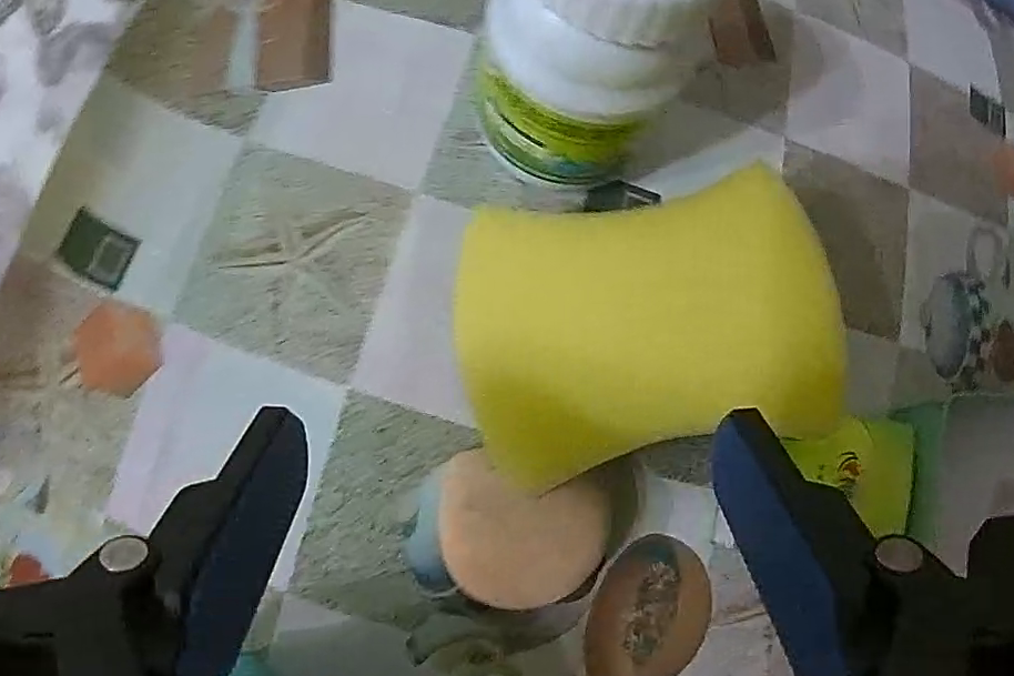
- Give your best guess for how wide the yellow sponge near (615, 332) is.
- about 5.8 cm
